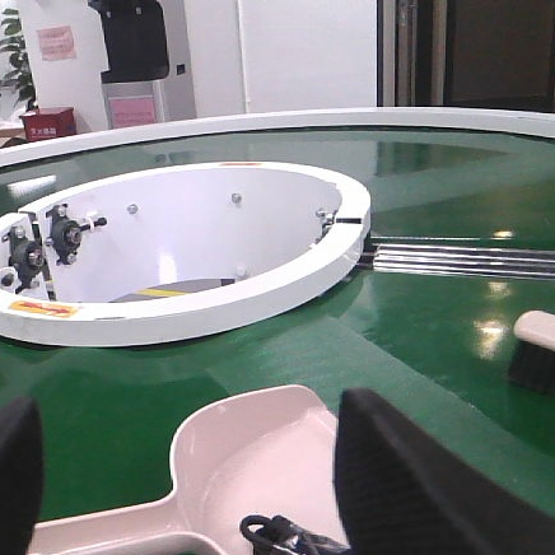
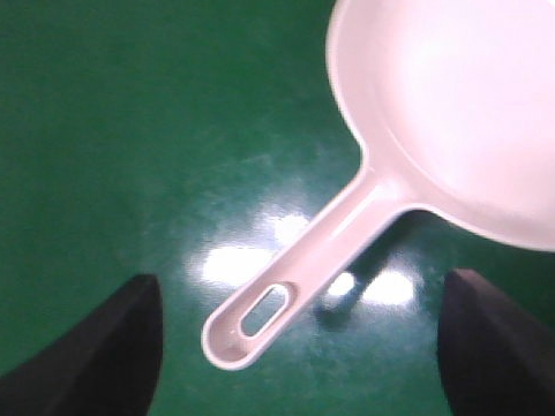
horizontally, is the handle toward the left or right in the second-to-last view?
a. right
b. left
b
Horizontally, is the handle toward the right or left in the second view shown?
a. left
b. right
b
